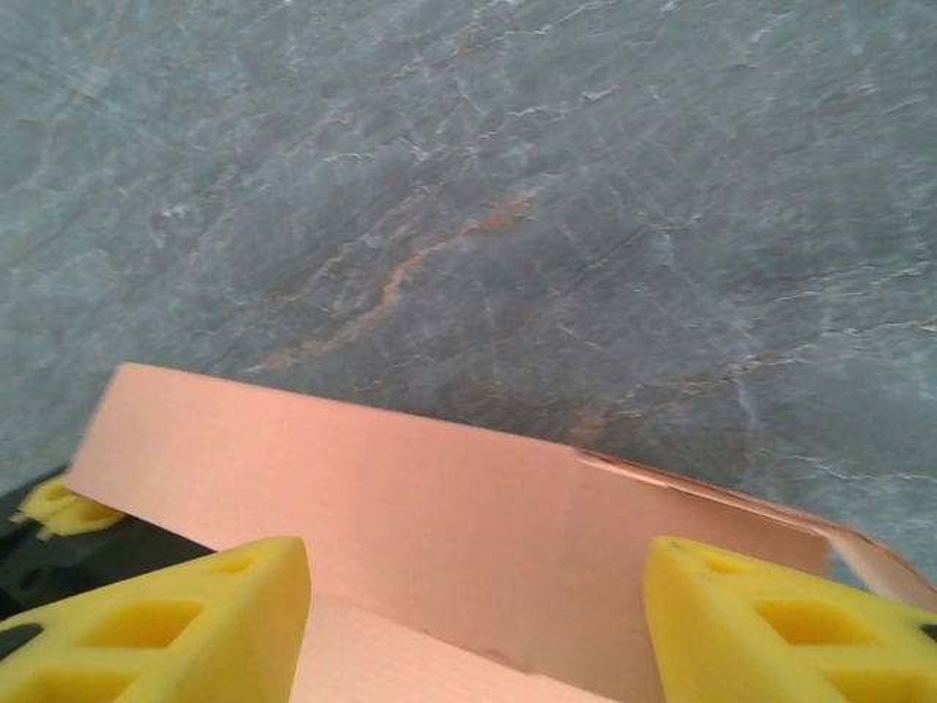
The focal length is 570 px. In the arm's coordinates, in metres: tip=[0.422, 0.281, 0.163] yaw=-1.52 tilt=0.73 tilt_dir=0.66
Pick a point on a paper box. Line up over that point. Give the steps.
Paper box: pixel (476, 555)
Where the gripper would land: (504, 548)
Error right in the picture ≈ -0.006 m
Error up in the picture ≈ -0.002 m
Picture right, in the arm's axes = (cos(yaw), sin(yaw)) = (cos(-1.52), sin(-1.52)) = (0.051, -0.999)
Picture up, in the arm's axes = (-sin(yaw), cos(yaw)) = (0.999, 0.051)
Move = error right × picture right + error up × picture up = -0.006 × (0.051, -0.999) + (-0.002) × (0.999, 0.051) = (-0.002, 0.006) m
Target = tip + move = (0.422, 0.281) + (-0.002, 0.006) = (0.420, 0.287) m
Distance to move = √((-0.002)² + 0.006²) = 0.006 m
Lined up before the move (within 0.02 m)? 0.006 < 0.02, so yes
